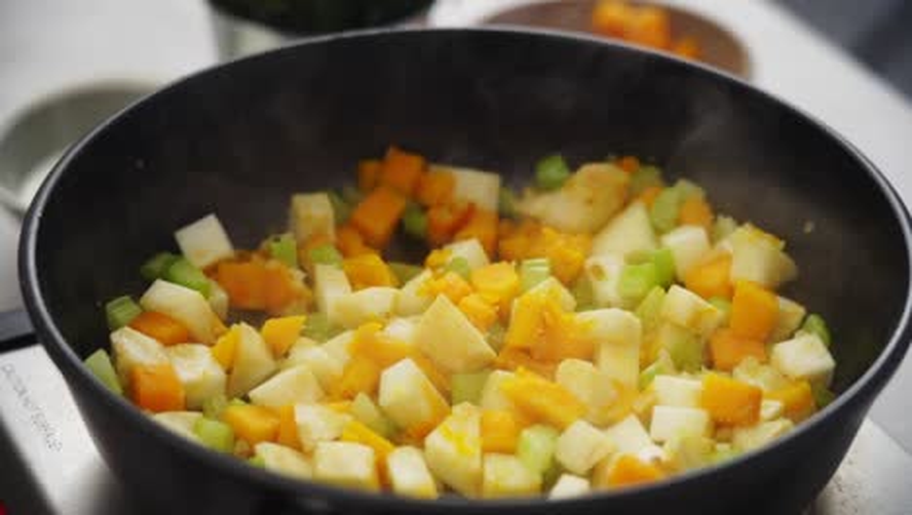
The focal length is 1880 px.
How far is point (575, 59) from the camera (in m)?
0.65
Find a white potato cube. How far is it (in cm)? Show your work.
Location: (456, 451)
Opposite edges: (458, 492), (460, 404)
Size in pixels = √((460 − 458)² + (492 − 404)²) = 88 px
True size ≈ 2.4 cm
Distance from the camera = focal length × true size ÷ size in pixels = 1880 × 2.4 ÷ 88 = 51.3 cm
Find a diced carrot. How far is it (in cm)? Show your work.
Location: (542, 398)
Opposite edges: (503, 381), (581, 416)
Size in pixels = √((581 − 503)² + (416 − 381)²) = 85 px
True size ≈ 2.5 cm
Distance from the camera = focal length × true size ÷ size in pixels = 1880 × 2.5 ÷ 85 = 55.3 cm
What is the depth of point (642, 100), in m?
0.65
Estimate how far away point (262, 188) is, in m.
0.66
